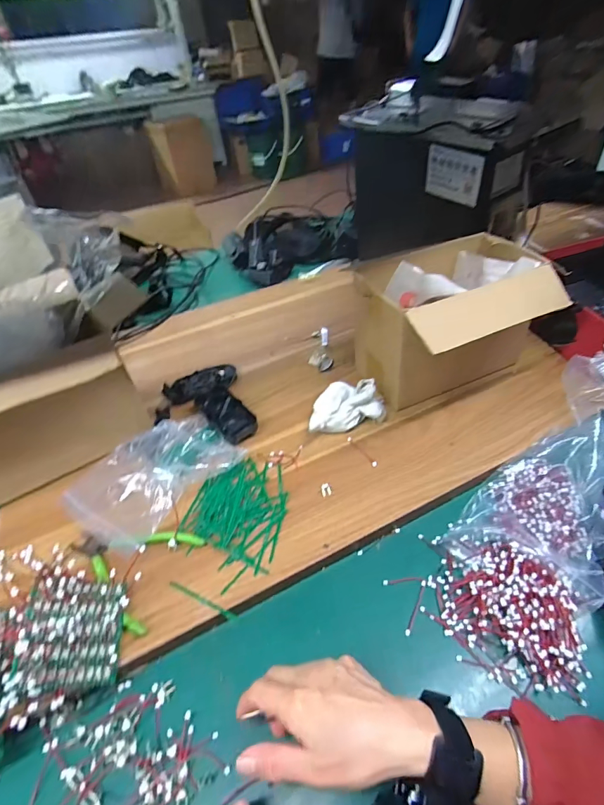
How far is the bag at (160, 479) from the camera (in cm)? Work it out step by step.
Opposite edges: (83, 531), (208, 422)
Real size ~ 20.9 cm
Apparent size = sqrt((208 - 83)**2 + (531 - 422)**2) = 166 px
Focal length ~ 410 px
Depth = focal length * real size / apparent size = 410 * 20.9 / 166 = 51.6 cm
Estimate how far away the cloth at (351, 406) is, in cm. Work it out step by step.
Opposite edges: (309, 418), (386, 411)
Real size ~ 10.8 cm
Apparent size = sqrt((386 - 309)**2 + (418 - 411)**2) = 77 px
Depth = focal length * real size / apparent size = 410 * 10.8 / 77 = 57.5 cm
